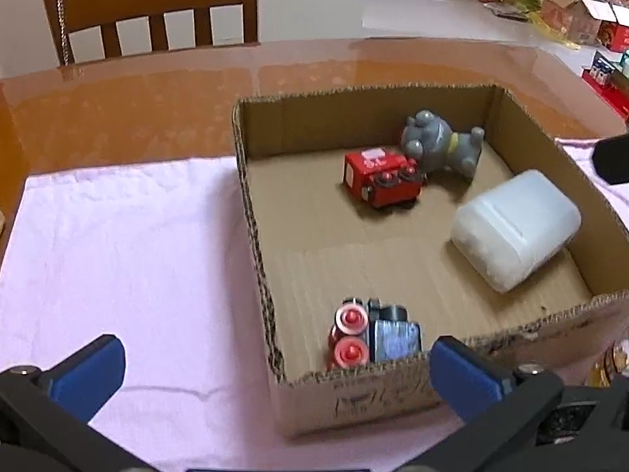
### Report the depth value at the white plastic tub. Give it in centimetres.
28.4 cm

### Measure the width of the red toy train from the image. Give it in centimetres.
6.4 cm

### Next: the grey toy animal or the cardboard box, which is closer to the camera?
the cardboard box

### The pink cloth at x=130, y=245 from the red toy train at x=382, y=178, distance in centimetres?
19.7 cm

